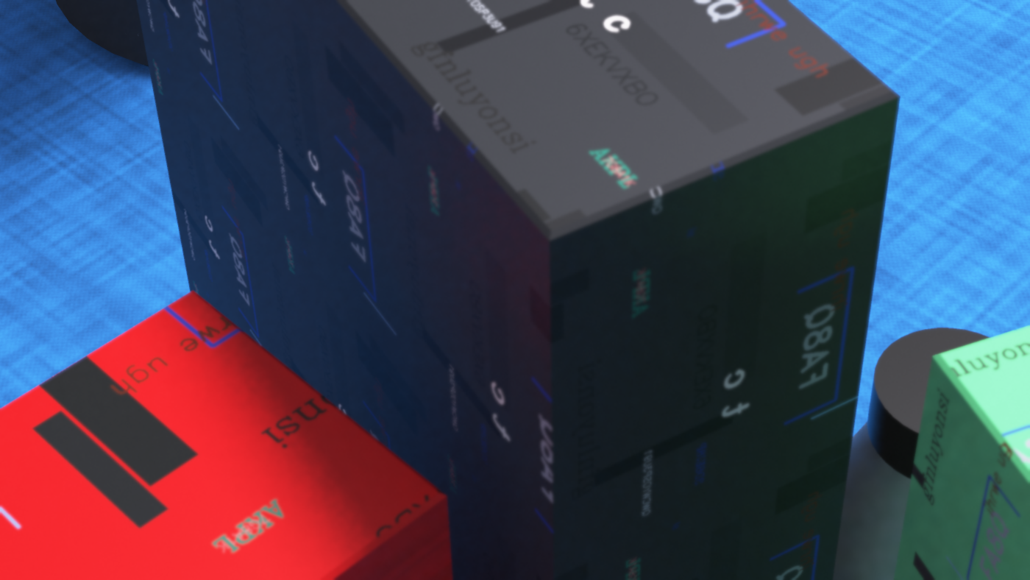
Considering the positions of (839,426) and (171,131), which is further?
(171,131)

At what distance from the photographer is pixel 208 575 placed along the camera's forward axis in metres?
0.295

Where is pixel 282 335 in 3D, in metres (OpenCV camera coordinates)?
(-0.047, 0.009, 0.415)

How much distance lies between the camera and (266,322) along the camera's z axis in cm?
42.2

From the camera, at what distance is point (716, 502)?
1.084ft

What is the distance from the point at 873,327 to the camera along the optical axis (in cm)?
56.7

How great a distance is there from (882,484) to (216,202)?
0.147 meters

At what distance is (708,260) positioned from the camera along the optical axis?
0.290 metres

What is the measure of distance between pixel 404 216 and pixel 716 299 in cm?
5.3

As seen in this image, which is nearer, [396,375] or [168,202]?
[396,375]

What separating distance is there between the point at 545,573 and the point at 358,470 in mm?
36

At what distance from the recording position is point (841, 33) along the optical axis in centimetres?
66.4

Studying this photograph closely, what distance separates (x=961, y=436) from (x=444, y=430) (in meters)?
0.088

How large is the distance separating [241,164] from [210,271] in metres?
0.063

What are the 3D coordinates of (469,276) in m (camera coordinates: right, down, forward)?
(-0.007, -0.002, 0.302)

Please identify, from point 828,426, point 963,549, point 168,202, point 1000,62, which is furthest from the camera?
point 1000,62

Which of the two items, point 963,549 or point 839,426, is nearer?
point 963,549

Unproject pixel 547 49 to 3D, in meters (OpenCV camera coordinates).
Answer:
(0.005, -0.035, 0.298)

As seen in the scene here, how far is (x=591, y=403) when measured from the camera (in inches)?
11.67

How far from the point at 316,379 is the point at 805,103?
0.484 ft

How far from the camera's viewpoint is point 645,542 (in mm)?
327

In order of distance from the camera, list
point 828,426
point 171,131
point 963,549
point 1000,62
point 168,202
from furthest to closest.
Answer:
point 1000,62 → point 168,202 → point 171,131 → point 828,426 → point 963,549

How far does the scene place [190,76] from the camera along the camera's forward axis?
403 mm
